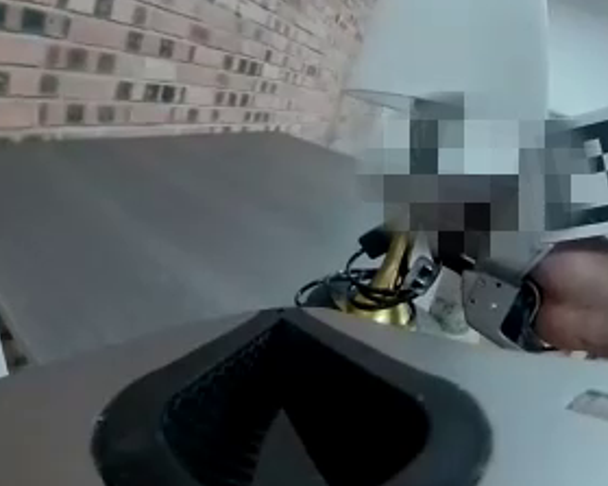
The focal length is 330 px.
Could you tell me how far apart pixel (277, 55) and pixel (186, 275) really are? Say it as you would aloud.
one thousand thirty-four millimetres

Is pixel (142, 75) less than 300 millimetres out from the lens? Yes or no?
no

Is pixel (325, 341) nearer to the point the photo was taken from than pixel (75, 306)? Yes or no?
yes

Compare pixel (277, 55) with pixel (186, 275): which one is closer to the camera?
pixel (186, 275)

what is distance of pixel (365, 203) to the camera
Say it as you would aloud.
seven hundred sixty-eight millimetres

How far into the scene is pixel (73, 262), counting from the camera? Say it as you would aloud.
three hundred ten millimetres

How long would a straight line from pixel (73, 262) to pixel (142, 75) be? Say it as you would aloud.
five hundred fifty-five millimetres

